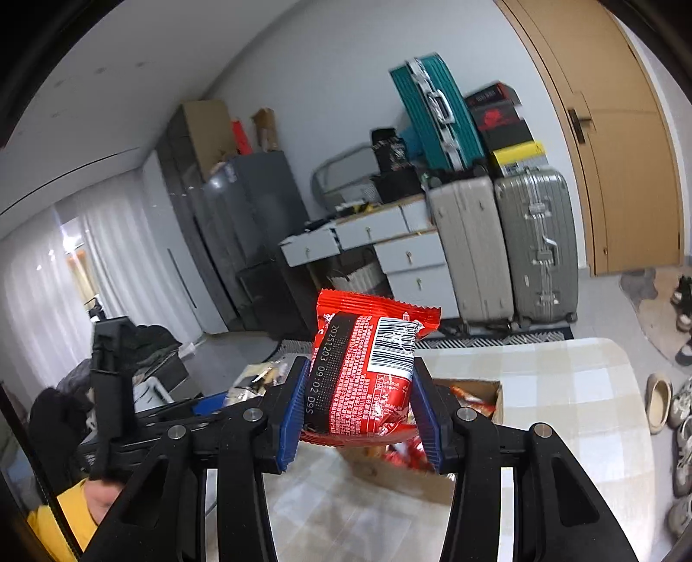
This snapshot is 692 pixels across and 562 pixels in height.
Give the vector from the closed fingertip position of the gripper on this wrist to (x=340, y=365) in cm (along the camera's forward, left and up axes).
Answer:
(-2.3, 0.9, 1.0)

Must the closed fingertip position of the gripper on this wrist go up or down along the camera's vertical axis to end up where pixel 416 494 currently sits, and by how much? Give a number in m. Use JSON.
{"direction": "down", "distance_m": 0.238}

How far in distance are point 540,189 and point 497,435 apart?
48.85 inches

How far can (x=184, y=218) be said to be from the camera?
7.637ft

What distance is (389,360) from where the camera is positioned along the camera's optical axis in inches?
4.20

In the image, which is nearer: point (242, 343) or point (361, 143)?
point (361, 143)

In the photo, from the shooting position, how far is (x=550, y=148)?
3.777 feet

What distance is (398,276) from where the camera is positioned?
58.86 inches

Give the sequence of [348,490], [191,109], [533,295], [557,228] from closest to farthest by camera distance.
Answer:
[348,490] → [557,228] → [533,295] → [191,109]

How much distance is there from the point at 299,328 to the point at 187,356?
6.783ft

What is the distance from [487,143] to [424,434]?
4.628 ft

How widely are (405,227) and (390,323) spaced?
4.278 feet

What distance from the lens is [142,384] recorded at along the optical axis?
27.88 inches

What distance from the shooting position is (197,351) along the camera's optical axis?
3002mm

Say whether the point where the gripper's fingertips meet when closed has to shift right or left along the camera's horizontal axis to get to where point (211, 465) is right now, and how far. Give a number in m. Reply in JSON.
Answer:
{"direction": "left", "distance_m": 0.047}

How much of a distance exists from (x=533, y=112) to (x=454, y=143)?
0.791 meters

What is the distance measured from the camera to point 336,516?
29.9cm

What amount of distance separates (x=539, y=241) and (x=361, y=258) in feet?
4.385

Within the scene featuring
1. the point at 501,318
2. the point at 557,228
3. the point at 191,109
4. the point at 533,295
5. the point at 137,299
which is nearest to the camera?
the point at 557,228

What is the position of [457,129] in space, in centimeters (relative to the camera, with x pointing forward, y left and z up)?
(101.1, -46.9, 81.1)

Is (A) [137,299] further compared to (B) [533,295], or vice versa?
(A) [137,299]

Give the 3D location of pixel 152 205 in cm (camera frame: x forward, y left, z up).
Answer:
(256.9, 275.9, 126.2)

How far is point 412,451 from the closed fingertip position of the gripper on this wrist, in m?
0.206

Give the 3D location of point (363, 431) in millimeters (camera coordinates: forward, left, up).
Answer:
(95, -2, -52)

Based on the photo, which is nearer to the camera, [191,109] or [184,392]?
[184,392]

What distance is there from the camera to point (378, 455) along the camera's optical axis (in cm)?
28.8

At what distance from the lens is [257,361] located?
2.117 meters
